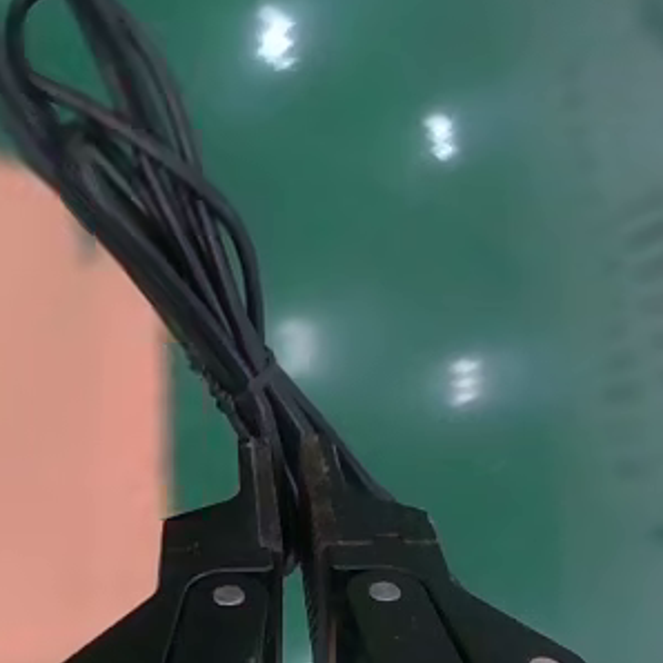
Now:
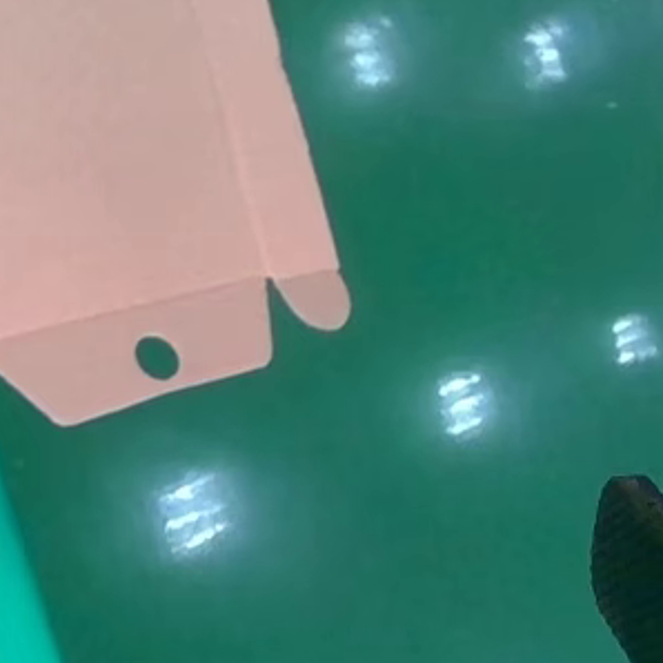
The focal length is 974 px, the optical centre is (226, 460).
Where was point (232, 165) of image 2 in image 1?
[106, 519]
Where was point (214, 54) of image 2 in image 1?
[114, 415]
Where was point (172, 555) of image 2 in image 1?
out of view
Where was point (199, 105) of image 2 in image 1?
[87, 460]
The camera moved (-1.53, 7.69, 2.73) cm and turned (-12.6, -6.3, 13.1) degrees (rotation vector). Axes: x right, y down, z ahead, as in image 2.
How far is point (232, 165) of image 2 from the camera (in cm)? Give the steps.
Same point in image 1: (106, 519)
Lens distortion: small
With the camera's turn undone = (106, 519) rotated by (12.6, 6.3, -13.1) degrees = (205, 319)
Disparity in y = 319 - 165 = 154 px
Pixels from centre = 319 - 460 = -141 px
Depth = (focal length * move down - pixels from centre * move ahead) / disparity = (974 * 7.69 - (-141) * 2.73) / 154 = (7490.06 - (-384.93)) / 154 = 7874.99 / 154 = 51.1 cm
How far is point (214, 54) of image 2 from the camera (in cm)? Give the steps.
Same point in image 1: (114, 415)
Lens distortion: small
With the camera's turn undone = (114, 415) rotated by (12.6, 6.3, -13.1) degrees = (187, 213)
Disparity in y = 213 - 54 = 159 px
Pixels from centre = 213 - 460 = -247 px
Depth = (focal length * move down - pixels from centre * move ahead) / disparity = (974 * 7.69 - (-247) * 2.73) / 159 = (7490.06 - (-674.31)) / 159 = 8164.37 / 159 = 51.3 cm
